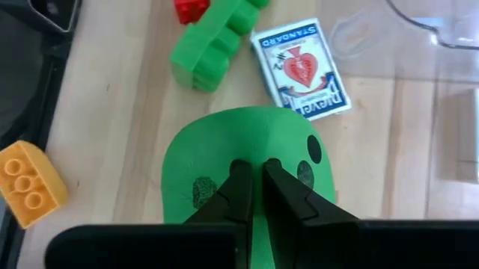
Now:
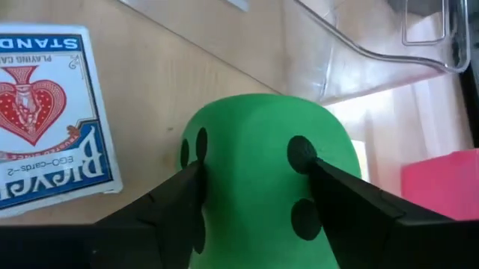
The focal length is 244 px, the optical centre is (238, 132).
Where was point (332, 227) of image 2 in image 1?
on the gripper
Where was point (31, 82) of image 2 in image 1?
[300, 55]
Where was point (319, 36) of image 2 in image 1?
out of view
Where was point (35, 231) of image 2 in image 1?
on the gripper
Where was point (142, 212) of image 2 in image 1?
on the gripper
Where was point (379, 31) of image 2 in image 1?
out of view
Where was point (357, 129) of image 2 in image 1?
out of view
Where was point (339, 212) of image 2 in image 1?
on the gripper
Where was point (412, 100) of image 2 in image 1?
out of view
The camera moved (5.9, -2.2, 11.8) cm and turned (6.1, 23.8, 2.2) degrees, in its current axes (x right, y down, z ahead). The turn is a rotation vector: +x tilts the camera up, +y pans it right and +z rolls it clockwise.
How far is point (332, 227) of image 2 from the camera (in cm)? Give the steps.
Match in image 1: it moves with the camera, so can't triangulate
Estimated depth: about 8.4 cm
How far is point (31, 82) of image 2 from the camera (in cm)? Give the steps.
Match in image 1: (300, 55)
Lens distortion: small
With the camera's turn undone = (300, 55) rotated by (-6.1, -23.8, -2.2) degrees = (194, 84)
Parallax in x = 194 - 31 = 163 px
Pixels from centre = 194 - 238 = -44 px
Depth = (focal length * move right - pixels from centre * move ahead) / parallax = (244 * 5.9 - (-44) * 11.8) / 163 = (1439.6 - (-519.2)) / 163 = 1958.8 / 163 = 12.0 cm
